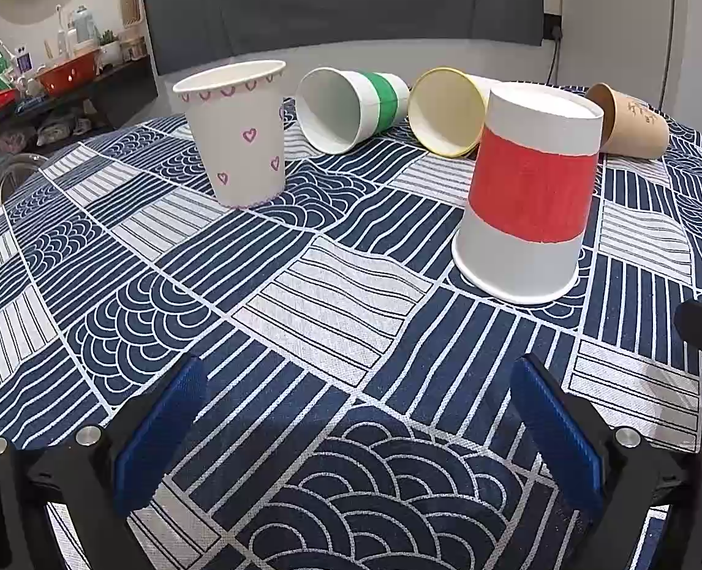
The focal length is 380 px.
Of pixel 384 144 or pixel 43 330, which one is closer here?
pixel 43 330

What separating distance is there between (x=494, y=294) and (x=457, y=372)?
4.9 centimetres

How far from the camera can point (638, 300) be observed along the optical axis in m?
0.159

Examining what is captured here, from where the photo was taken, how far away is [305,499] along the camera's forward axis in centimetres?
11.1

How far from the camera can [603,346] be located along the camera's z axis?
14.3cm

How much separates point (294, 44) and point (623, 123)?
2.861 feet

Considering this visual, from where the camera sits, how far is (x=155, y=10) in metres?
0.717

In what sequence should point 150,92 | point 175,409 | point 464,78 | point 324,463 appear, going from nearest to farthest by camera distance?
point 175,409, point 324,463, point 464,78, point 150,92

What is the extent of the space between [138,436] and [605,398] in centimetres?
16.1

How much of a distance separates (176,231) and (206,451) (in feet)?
0.517

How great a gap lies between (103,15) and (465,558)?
125.0cm

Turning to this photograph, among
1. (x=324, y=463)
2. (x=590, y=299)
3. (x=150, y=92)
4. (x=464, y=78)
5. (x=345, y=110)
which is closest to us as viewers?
(x=324, y=463)

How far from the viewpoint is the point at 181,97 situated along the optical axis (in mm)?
188

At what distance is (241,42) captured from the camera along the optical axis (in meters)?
0.825

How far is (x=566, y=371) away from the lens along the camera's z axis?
0.138 meters

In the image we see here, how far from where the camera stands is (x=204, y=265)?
0.669 feet

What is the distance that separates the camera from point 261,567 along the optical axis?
93 millimetres

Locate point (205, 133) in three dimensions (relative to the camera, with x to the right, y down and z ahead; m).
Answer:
(-0.089, -0.090, 0.203)

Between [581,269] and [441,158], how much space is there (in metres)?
0.152

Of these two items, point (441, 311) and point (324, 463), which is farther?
point (441, 311)

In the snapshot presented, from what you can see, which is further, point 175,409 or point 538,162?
point 538,162

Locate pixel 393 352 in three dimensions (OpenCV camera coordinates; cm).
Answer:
(1.7, 2.8, 15.4)

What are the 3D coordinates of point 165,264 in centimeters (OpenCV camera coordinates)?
(-11.1, -1.0, 20.6)
